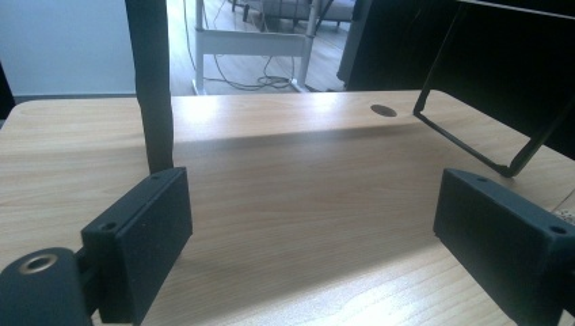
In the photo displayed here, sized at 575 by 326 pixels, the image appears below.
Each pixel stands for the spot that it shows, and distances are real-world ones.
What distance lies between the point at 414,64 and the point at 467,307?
1.334 metres

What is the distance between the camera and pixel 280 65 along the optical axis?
2646 millimetres

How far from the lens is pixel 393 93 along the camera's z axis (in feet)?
1.833

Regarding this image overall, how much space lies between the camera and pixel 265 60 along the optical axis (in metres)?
2.697

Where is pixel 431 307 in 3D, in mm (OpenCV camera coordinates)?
(98, 98, 198)

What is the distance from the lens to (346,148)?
0.359 m

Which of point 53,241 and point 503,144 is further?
point 503,144

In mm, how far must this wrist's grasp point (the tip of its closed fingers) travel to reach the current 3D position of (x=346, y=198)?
176

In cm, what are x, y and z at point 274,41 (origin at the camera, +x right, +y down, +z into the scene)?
(-8.1, -76.0, 183.9)

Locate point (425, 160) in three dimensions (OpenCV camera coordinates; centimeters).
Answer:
(17.1, -0.3, 36.6)

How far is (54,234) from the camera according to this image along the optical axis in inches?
7.77

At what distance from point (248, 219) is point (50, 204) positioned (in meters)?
0.147

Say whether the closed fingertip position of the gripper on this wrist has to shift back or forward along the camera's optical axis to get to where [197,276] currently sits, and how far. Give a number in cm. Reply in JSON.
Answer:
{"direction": "forward", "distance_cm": 7.7}

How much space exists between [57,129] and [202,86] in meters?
1.694

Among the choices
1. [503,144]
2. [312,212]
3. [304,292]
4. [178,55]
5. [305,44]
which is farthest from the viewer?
[178,55]

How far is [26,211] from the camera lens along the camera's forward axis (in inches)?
8.27

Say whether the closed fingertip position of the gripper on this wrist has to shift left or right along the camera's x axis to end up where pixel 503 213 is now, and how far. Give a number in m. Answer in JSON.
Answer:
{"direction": "right", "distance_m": 0.046}

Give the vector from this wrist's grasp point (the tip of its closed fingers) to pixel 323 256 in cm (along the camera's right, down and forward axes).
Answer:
(1.7, 6.2, 10.7)

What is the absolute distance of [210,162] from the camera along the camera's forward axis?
294mm

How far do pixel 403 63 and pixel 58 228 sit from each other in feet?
4.750

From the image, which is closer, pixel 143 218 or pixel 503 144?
pixel 143 218

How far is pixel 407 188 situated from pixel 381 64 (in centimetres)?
128.1

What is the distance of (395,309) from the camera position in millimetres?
193

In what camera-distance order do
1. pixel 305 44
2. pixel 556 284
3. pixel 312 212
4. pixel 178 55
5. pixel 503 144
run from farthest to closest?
pixel 178 55 > pixel 305 44 > pixel 503 144 > pixel 312 212 > pixel 556 284

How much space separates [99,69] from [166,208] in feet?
5.380

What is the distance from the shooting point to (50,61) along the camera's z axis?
129.9 cm
